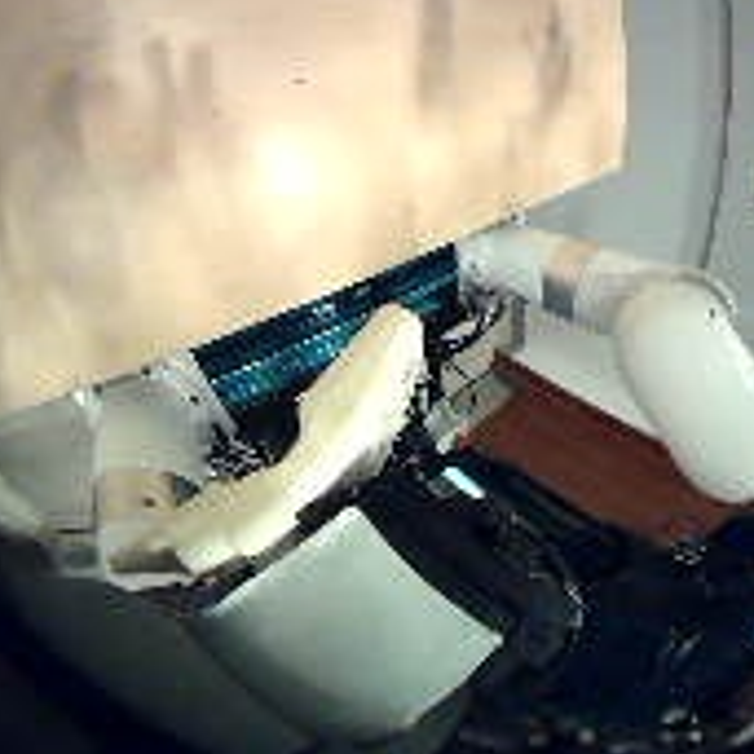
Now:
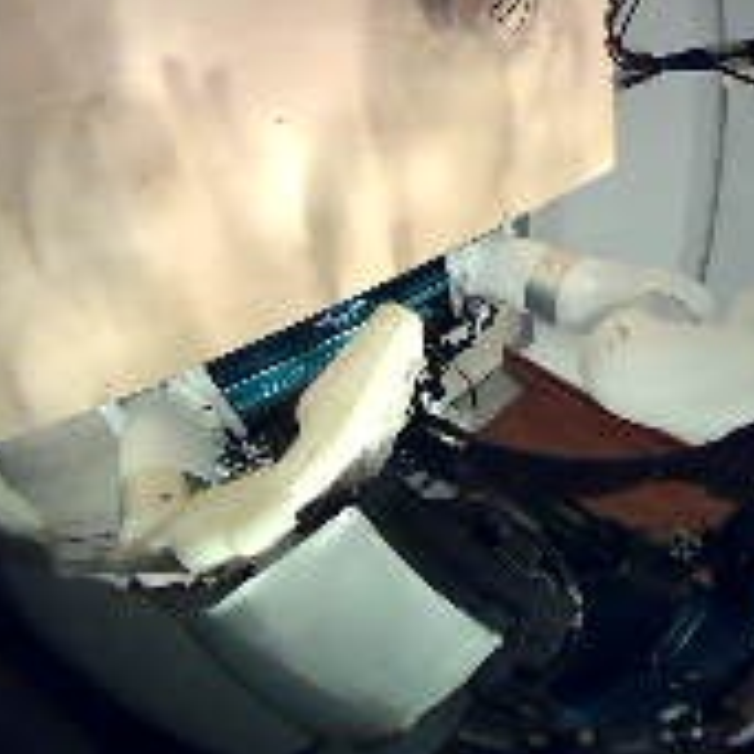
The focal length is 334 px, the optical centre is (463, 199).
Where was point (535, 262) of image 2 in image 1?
[552, 254]
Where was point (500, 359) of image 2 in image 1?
[493, 362]
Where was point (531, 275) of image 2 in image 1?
[547, 267]
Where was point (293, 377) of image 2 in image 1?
[289, 369]
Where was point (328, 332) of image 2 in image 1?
[327, 322]
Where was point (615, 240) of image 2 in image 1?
[615, 239]
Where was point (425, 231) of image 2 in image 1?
[428, 221]
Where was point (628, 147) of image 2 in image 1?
[630, 145]
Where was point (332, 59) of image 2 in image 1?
[335, 32]
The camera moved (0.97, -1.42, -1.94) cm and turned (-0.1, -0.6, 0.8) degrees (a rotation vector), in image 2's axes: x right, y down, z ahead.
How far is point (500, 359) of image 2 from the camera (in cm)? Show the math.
Match in image 1: (493, 362)
Lens distortion: too large to triangulate
Depth by eye ≈ 178.9 cm
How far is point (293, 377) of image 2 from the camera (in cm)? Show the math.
Match in image 1: (289, 369)
Lens distortion: too large to triangulate
Depth by eye ≈ 34.5 cm
